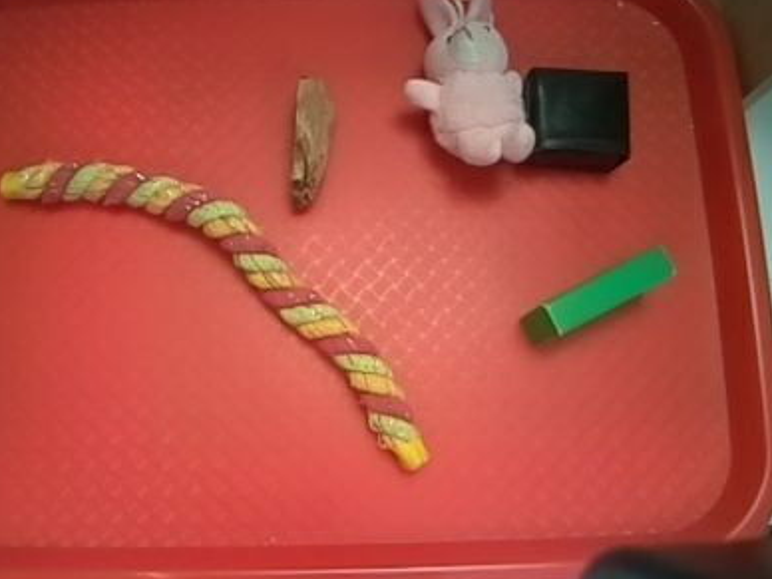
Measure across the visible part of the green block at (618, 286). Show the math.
Actual size ~ 7.0 cm
Edge pixels: (526, 335), (670, 259)
Size in pixels = sqrt((670 - 526)**2 + (335 - 259)**2) = 163 px
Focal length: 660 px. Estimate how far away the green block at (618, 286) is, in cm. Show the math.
Depth = focal length * actual size / size in pixels = 660 * 7.0 / 163 = 28.3 cm
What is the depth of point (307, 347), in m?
0.289
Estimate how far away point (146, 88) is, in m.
0.299
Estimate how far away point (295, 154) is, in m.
0.288
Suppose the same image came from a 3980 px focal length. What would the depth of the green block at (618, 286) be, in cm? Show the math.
Depth = focal length * actual size / size in pixels = 3980 * 7.0 / 163 = 170.9 cm
